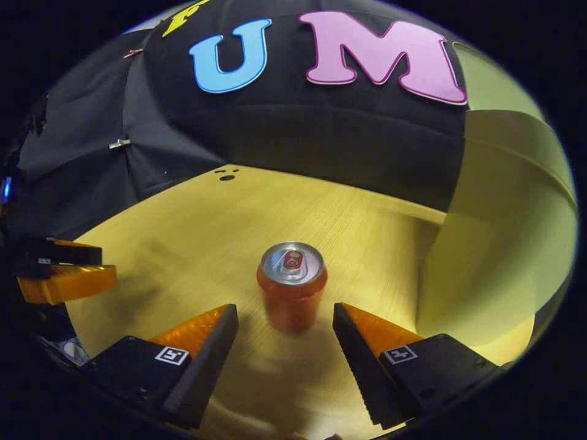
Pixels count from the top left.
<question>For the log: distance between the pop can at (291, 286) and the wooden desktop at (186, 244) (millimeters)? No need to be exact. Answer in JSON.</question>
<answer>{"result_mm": 280}</answer>
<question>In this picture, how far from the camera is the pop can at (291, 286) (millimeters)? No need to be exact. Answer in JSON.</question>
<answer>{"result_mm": 139}</answer>
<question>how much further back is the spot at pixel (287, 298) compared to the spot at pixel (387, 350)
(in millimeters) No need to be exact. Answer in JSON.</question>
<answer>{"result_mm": 76}</answer>
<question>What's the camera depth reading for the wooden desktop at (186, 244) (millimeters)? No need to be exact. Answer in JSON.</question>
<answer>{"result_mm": 333}</answer>
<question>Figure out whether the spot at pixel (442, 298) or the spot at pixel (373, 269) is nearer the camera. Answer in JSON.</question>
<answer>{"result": "spot at pixel (442, 298)"}</answer>
